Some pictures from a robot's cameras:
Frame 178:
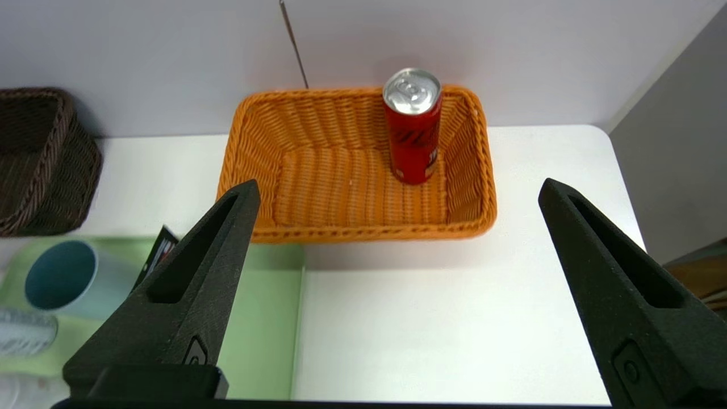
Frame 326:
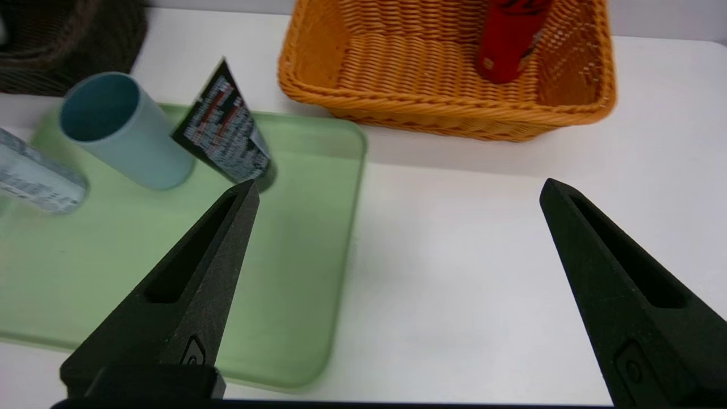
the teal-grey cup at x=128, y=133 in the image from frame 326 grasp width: 0.070 meters
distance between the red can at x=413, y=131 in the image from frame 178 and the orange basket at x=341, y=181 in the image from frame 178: 0.155 meters
